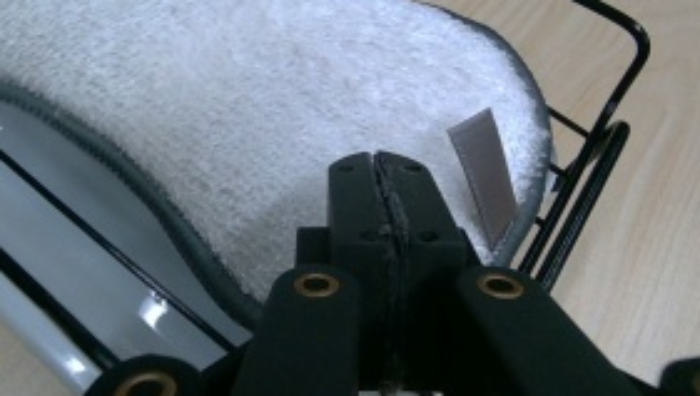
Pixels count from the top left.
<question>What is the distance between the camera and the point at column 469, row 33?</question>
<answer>Estimated at 13.8cm.</answer>
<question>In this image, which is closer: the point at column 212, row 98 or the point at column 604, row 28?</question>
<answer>The point at column 212, row 98 is the nearer one.</answer>
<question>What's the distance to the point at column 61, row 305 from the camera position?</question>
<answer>The depth is 14.3cm.</answer>
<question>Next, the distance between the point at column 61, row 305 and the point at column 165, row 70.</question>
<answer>Somewhere around 7.2cm.</answer>
